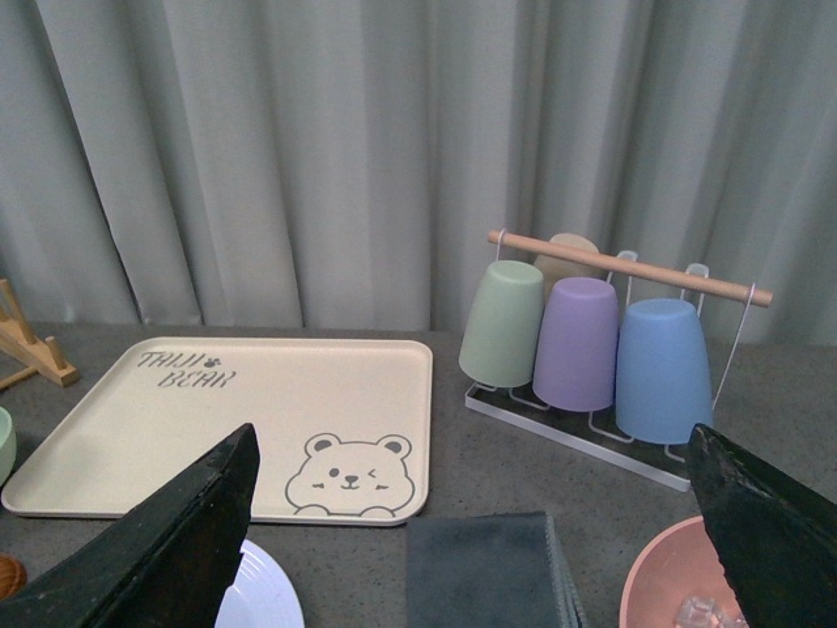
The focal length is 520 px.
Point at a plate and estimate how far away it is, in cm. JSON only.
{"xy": [259, 601], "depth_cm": 35.0}
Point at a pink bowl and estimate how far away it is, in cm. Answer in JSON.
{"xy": [651, 588], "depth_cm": 31.5}
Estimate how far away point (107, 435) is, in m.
0.536
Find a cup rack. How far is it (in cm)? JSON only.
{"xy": [591, 432], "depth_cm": 51.5}
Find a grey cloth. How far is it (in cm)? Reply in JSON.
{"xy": [492, 569], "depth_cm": 38.7}
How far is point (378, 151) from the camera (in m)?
0.581
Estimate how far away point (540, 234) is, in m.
0.674
